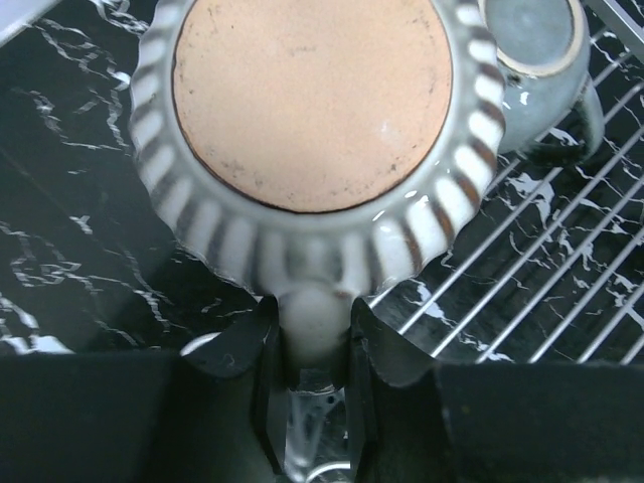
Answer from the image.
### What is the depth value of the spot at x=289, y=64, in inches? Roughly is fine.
3

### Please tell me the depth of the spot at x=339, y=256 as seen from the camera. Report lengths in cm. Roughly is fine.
9

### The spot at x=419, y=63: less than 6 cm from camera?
no

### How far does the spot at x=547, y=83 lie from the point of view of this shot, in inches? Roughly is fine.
7

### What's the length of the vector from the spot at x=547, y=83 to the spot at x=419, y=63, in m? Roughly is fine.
0.12

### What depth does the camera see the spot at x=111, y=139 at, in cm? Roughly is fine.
27

